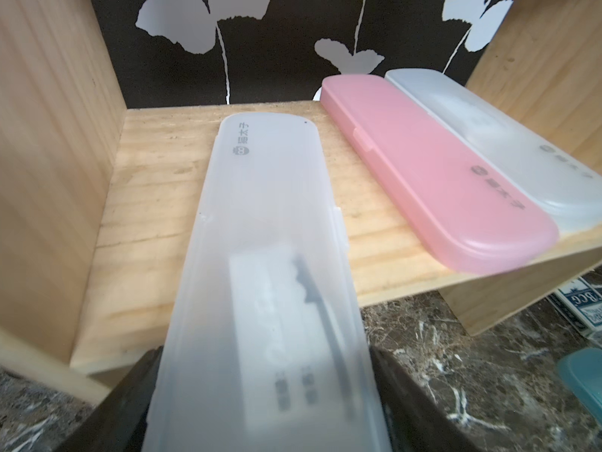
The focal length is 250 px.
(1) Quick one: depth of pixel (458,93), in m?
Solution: Its depth is about 0.269m.
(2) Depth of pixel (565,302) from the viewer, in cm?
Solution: Roughly 40.6cm.
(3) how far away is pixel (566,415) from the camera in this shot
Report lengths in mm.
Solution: It's about 324mm away.
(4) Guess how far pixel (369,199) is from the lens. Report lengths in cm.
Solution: About 17.8cm from the camera.
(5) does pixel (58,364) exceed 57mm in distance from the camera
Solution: yes
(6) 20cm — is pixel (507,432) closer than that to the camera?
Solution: no
